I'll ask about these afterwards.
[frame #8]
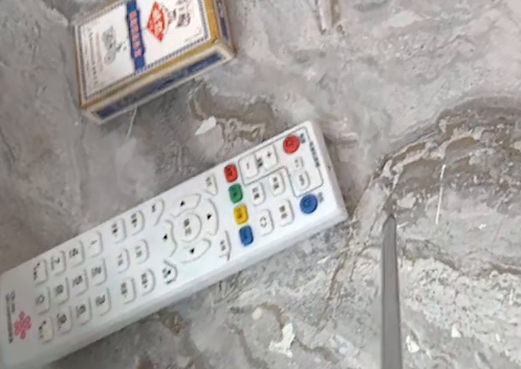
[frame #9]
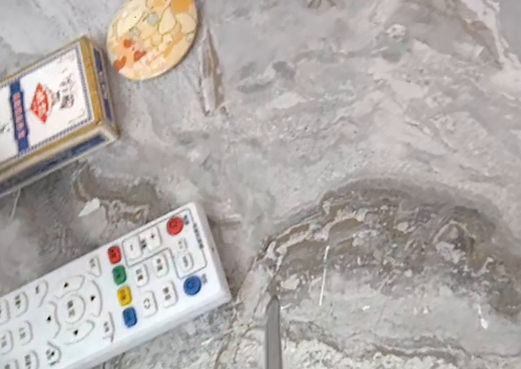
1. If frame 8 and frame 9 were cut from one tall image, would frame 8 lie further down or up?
down
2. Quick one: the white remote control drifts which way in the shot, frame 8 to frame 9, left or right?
left
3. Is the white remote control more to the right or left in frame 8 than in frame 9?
right
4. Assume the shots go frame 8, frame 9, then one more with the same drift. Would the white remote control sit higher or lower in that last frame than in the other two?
lower
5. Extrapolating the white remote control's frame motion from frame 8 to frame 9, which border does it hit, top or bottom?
bottom
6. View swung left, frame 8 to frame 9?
no
